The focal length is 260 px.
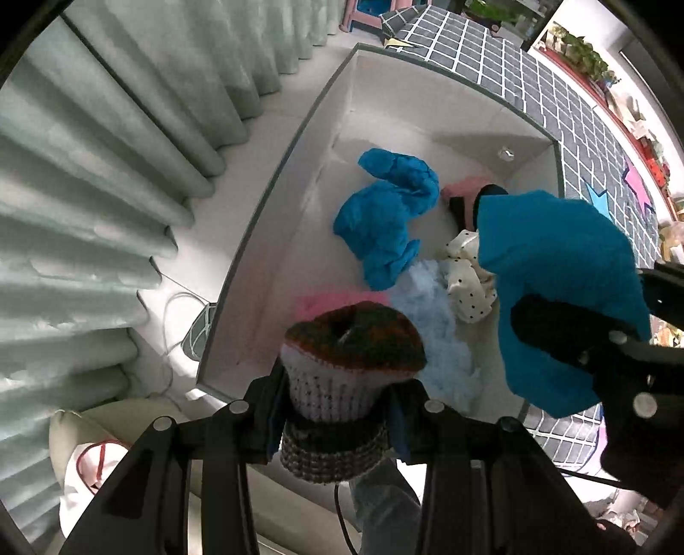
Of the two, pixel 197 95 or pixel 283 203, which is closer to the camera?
pixel 283 203

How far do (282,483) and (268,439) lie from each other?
2.892 ft

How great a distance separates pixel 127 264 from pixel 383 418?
815 millimetres

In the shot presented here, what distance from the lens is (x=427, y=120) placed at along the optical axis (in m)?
0.217

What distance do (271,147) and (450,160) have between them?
2.514ft

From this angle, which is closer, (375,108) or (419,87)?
(419,87)

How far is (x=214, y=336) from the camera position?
0.418ft

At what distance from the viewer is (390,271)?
0.184 meters

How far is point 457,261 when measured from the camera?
7.32 inches

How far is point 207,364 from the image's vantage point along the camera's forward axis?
0.415ft

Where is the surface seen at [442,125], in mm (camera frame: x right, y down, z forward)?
(110, -170, 214)

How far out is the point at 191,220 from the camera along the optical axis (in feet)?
2.547

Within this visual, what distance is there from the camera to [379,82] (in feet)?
0.610

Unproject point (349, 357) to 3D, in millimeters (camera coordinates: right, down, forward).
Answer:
(4, 19, 77)

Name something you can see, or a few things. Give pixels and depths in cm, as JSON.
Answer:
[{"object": "crumpled blue garment", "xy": [389, 214], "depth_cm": 18.6}, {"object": "light blue fluffy cloth", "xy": [436, 333], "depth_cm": 18.8}, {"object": "knitted hat", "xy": [342, 367], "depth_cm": 7.4}]

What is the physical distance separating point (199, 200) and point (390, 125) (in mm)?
783

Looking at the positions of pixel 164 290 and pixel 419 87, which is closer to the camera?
pixel 419 87

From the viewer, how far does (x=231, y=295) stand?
0.134 metres
